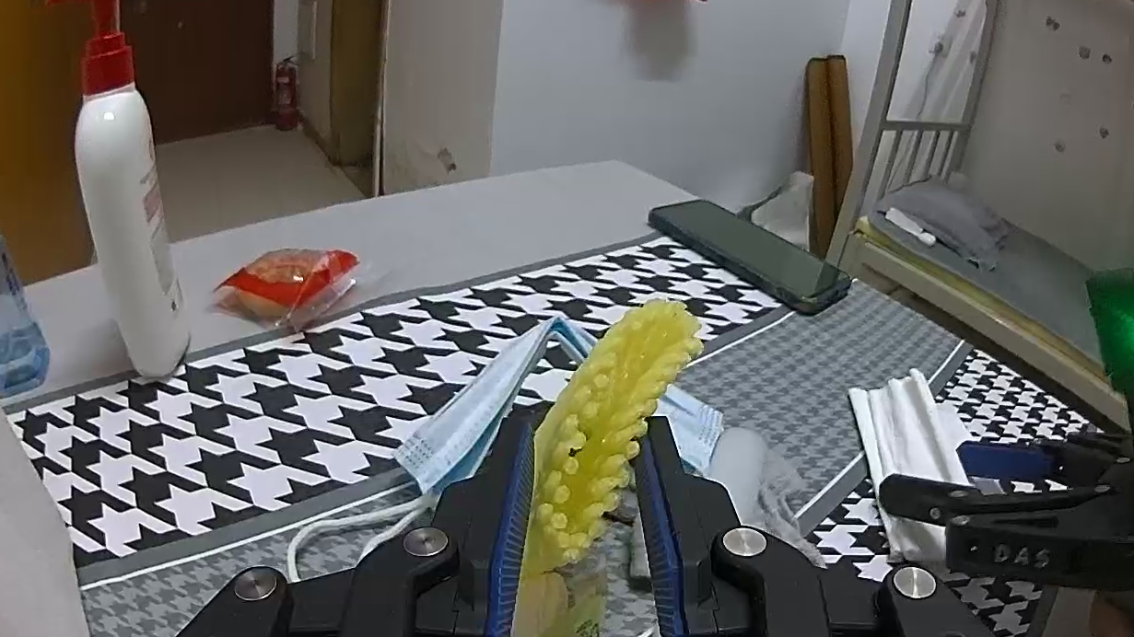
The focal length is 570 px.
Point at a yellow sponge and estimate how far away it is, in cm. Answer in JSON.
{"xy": [590, 434], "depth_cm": 10.3}
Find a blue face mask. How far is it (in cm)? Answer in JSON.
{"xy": [447, 450], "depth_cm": 19.9}
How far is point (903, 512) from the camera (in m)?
0.206
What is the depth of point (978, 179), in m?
1.764
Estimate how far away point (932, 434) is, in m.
0.261
